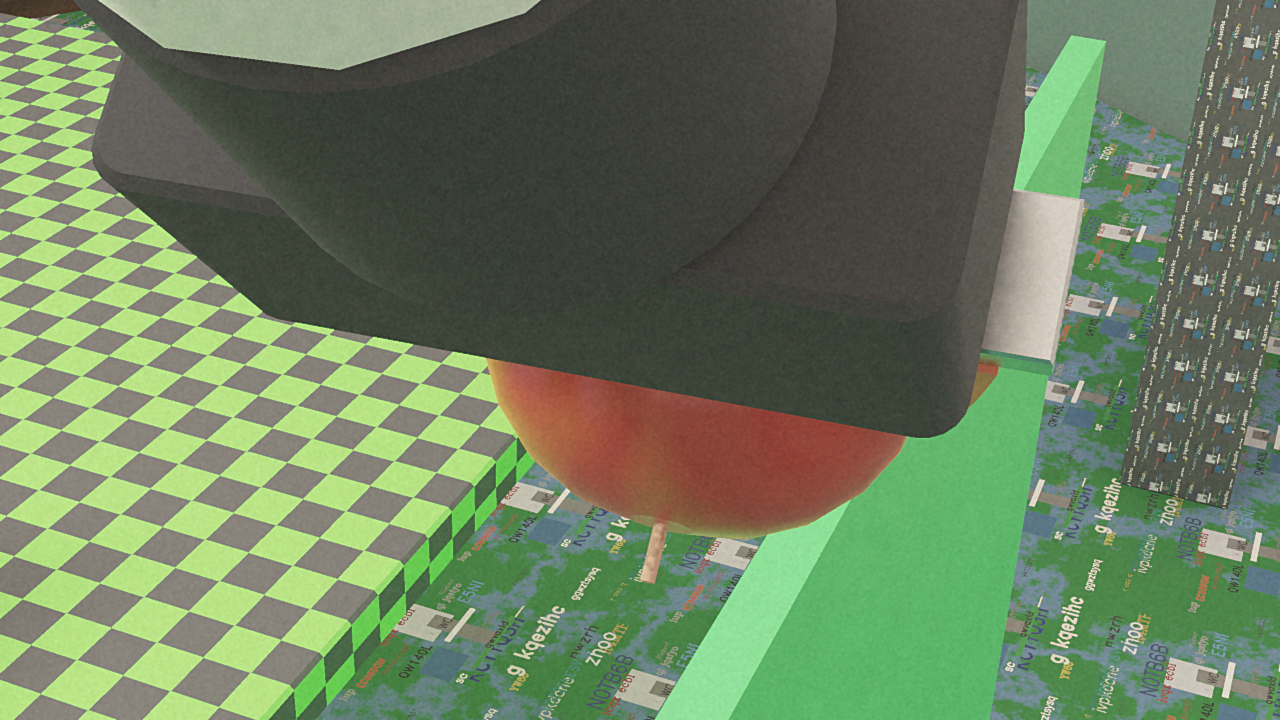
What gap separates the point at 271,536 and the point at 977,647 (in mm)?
509

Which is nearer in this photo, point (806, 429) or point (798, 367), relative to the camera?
point (798, 367)

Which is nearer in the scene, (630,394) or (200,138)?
(200,138)

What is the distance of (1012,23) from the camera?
199 millimetres

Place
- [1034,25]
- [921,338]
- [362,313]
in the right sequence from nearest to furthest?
[921,338], [362,313], [1034,25]

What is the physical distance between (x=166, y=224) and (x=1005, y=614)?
1090 mm

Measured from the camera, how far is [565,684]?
1756mm

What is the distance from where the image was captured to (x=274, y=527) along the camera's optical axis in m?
0.810

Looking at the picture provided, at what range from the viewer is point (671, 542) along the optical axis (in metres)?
1.960

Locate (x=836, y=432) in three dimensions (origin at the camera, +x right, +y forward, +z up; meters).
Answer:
(0.031, 0.291, -0.012)

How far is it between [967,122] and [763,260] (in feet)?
0.087

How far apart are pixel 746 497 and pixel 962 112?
0.113 metres

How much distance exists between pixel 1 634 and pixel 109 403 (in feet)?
0.582

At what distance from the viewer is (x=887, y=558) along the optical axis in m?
0.745

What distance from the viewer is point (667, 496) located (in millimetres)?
297

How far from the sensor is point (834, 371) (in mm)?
216

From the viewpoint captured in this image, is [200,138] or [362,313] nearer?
[200,138]

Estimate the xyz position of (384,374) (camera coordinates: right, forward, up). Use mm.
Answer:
(-130, 925, -7)

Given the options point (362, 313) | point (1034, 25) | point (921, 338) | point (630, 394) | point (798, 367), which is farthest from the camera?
point (1034, 25)

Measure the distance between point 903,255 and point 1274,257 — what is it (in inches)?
71.21

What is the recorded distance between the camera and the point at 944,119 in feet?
0.642

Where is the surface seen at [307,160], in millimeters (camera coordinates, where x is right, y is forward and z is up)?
(-29, 159, 17)

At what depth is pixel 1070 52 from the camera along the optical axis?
3.389ft
